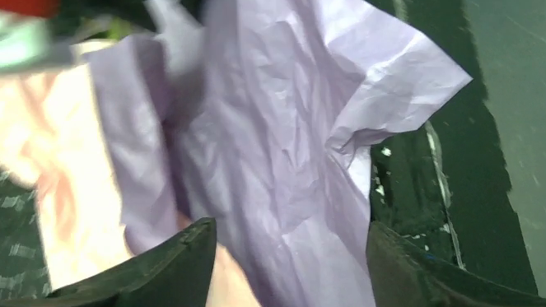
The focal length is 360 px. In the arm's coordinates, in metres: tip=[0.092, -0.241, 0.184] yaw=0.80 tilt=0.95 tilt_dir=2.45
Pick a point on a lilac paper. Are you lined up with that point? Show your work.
Lilac paper: pixel (287, 58)
Going straight down, the gripper lands at: (313, 217)
Gap right in the image ~ -0.005 m
Gap up in the image ~ 0.084 m
Image right, in the arm's axes = (cos(yaw), sin(yaw)) = (cos(0.80), sin(0.80)) = (0.697, 0.717)
Image up, in the arm's axes = (-sin(yaw), cos(yaw)) = (-0.717, 0.697)
Move = gap right * image right + gap up * image up = -0.005 * (0.697, 0.717) + 0.084 * (-0.717, 0.697) = (-0.064, 0.055) m
Goal = tip + move = (0.092, -0.241) + (-0.064, 0.055) = (0.028, -0.186) m
Length of the move = sqrt((-0.064)**2 + 0.055**2) = 0.084 m
Lined up (within 0.02 m)? 0.084 >= 0.02, so no
